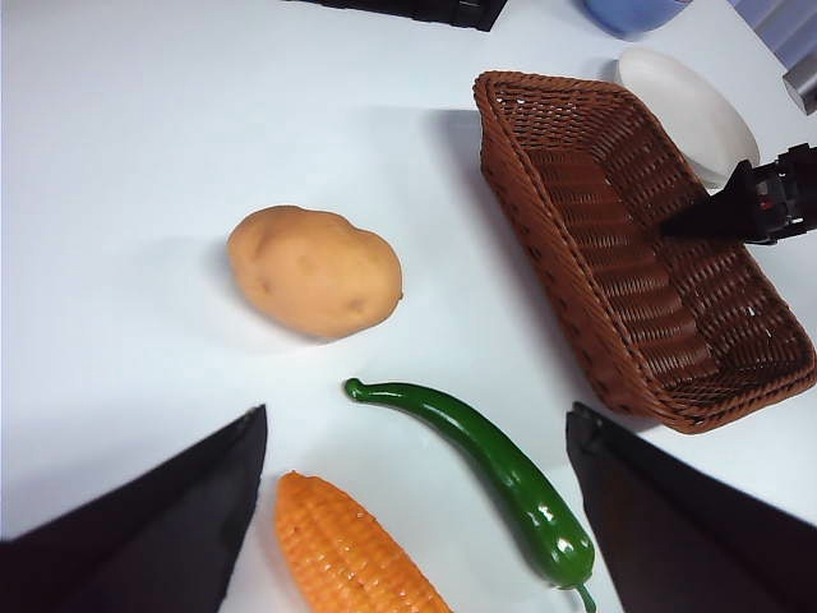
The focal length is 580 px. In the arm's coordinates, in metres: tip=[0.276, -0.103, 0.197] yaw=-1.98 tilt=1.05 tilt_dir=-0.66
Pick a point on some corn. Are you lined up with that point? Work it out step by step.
Corn: pixel (351, 556)
Going straight down, the gripper lands at: (287, 561)
Offset right in the picture ≈ 0.022 m
Offset up in the picture ≈ 0.001 m
Picture right, in the arm's axes = (cos(yaw), sin(yaw)) = (cos(-1.98), sin(-1.98)) = (-0.398, -0.917)
Picture up, in the arm's axes = (-sin(yaw), cos(yaw)) = (0.917, -0.398)
Move = offset right × picture right + offset up × picture up = 0.022 × (-0.398, -0.917) + 0.001 × (0.917, -0.398) = (-0.008, -0.021) m
Goal = tip + move = (0.276, -0.103) + (-0.008, -0.021) = (0.268, -0.124) m
Distance to move = √((-0.008)² + (-0.021)²) = 0.022 m
Lined up (within 0.02 m)? 0.022 ≥ 0.02, so no
